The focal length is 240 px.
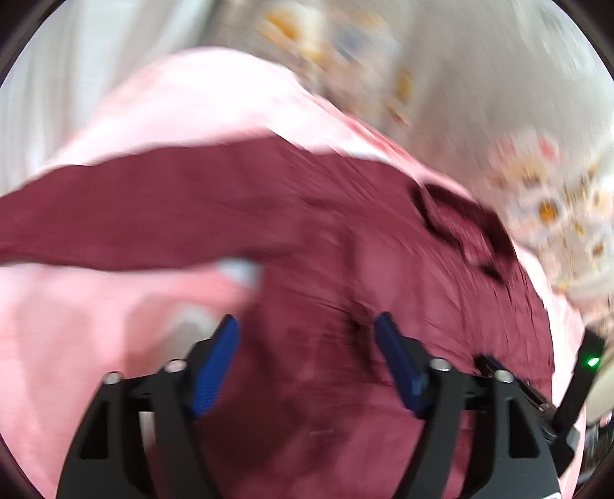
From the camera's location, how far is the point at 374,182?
0.333 meters

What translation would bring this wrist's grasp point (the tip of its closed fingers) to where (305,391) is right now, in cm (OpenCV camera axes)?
(-0.1, 5.4, 1.0)

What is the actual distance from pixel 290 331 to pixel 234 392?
0.059m

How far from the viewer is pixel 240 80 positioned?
299 mm

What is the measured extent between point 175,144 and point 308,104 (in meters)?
0.268

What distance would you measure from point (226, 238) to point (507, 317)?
42.4cm

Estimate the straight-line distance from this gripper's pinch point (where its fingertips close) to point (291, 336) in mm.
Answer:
38

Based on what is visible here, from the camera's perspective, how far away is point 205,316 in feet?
0.515

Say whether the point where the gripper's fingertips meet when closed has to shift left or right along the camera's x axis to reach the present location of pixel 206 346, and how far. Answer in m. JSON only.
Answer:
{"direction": "left", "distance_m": 0.041}

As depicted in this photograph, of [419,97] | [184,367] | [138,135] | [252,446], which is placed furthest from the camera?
[419,97]

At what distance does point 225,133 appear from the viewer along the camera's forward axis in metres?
0.266

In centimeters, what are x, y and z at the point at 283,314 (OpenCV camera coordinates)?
(-1.8, 4.1, 16.7)

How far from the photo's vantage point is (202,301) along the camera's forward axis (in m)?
0.163

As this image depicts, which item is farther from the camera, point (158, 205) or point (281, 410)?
point (158, 205)

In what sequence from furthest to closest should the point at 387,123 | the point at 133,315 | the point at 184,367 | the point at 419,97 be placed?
the point at 387,123 > the point at 419,97 > the point at 133,315 > the point at 184,367

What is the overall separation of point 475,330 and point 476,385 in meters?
0.244

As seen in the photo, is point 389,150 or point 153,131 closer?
point 153,131

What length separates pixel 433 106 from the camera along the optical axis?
13.69 inches

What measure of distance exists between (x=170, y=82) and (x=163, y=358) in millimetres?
389

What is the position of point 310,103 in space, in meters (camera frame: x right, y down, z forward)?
(0.004, -0.305, 0.397)

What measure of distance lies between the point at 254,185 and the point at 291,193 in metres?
0.040

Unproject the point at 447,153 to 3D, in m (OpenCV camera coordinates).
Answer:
(0.302, -0.226, 0.414)

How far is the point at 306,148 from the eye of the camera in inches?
12.81

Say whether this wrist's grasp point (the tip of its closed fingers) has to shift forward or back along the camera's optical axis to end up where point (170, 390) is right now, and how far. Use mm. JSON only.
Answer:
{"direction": "back", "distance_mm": 72}

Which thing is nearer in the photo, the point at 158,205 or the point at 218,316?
the point at 218,316

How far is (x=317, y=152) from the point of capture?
32.9 centimetres

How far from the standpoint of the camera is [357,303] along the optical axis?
203 mm
